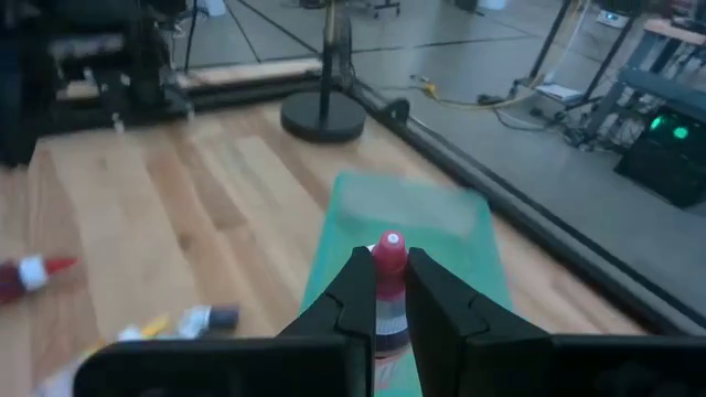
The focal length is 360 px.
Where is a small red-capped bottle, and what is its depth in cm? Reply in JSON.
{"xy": [25, 275], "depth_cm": 31.9}
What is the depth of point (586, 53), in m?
3.22
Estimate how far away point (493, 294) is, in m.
0.35
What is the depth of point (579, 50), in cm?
326.0
